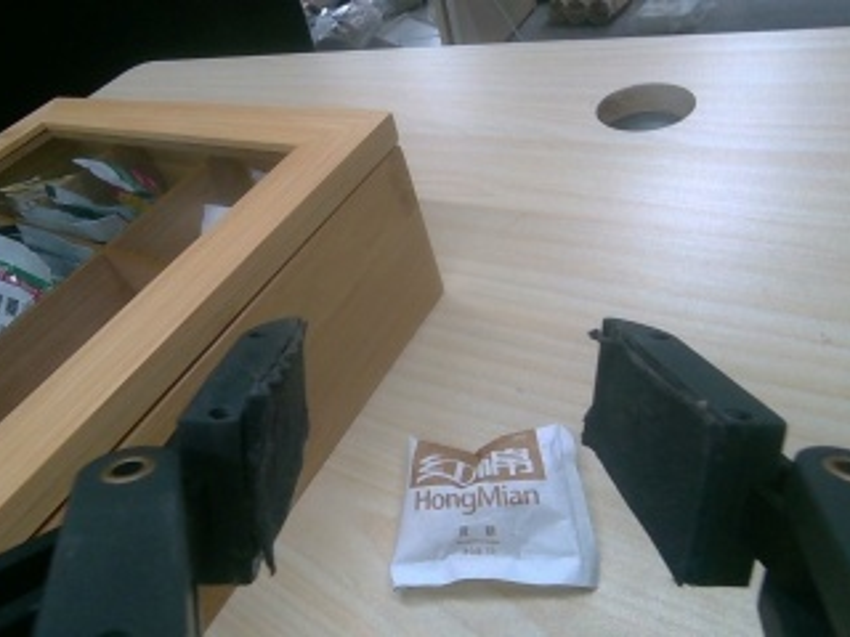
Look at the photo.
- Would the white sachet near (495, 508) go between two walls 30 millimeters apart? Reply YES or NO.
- NO
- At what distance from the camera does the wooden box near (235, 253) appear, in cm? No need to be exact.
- 16 centimeters
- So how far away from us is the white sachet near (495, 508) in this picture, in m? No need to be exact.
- 0.17 meters
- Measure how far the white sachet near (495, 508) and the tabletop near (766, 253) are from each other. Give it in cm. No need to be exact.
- 15 centimeters
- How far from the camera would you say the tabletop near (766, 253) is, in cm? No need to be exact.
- 22 centimeters
